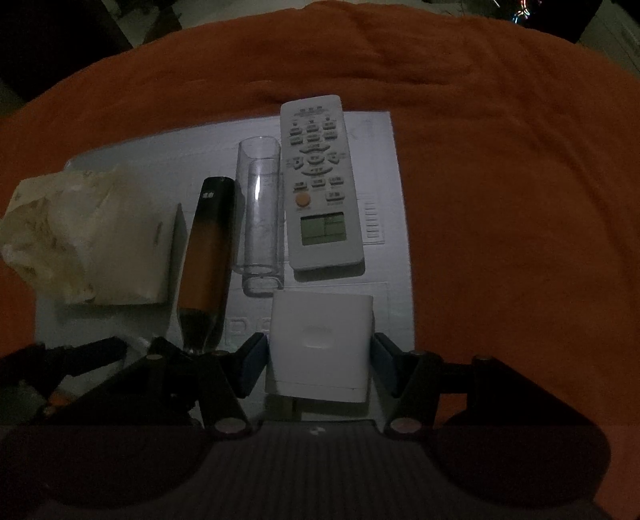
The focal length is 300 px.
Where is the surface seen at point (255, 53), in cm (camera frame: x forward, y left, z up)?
(28.8, 8.4, 26.7)

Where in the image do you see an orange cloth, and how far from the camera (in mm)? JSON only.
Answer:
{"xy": [500, 160], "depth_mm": 234}

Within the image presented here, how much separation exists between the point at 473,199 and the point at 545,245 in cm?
8.2

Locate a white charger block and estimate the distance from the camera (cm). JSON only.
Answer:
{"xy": [320, 336], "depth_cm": 13.6}

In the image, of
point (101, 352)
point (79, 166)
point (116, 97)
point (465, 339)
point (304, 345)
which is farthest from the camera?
point (116, 97)

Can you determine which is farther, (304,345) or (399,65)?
(399,65)

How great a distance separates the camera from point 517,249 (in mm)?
216

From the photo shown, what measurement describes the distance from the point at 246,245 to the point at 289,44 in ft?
0.909

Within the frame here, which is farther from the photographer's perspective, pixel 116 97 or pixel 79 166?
pixel 116 97

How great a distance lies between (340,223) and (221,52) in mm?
313

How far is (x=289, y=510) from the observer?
3.5 centimetres

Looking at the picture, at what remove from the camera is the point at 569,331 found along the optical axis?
7.73 inches

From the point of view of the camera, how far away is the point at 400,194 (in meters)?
0.209

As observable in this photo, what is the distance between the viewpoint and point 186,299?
0.176 m

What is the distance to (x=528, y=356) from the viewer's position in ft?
0.648

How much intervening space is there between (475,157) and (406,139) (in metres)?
0.067

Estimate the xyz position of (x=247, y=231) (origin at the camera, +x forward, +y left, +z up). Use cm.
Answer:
(19.1, 5.0, 2.6)

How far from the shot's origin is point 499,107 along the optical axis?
0.244 meters

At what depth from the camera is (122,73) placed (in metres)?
0.317
